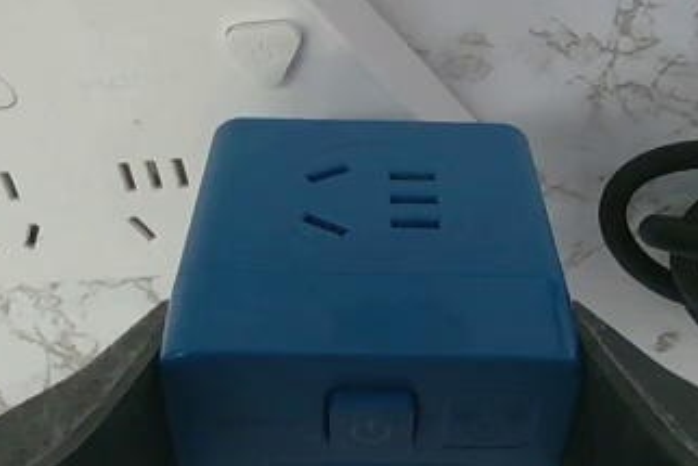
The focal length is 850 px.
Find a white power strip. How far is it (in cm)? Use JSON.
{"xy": [89, 11], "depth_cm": 17.3}
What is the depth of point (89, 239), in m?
0.201
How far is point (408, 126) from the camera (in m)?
0.157
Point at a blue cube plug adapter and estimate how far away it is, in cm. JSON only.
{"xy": [371, 339], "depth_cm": 11.8}
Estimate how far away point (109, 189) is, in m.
0.193
